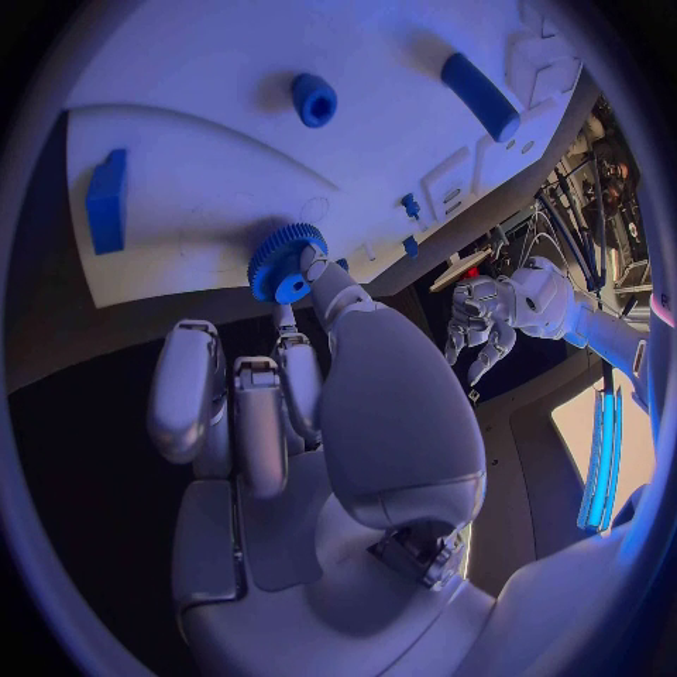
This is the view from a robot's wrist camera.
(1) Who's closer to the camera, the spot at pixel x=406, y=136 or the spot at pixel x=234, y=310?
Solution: the spot at pixel x=406, y=136
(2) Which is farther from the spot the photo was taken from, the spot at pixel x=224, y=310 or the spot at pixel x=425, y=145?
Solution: the spot at pixel x=224, y=310
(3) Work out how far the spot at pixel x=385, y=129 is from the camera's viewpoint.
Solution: 7.3 cm
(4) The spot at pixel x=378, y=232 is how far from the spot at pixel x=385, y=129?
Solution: 13.6 cm
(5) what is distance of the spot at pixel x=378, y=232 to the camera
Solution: 20.6 cm
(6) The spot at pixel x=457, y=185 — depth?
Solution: 15.6 cm
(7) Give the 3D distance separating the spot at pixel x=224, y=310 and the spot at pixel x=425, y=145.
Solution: 23.6 cm
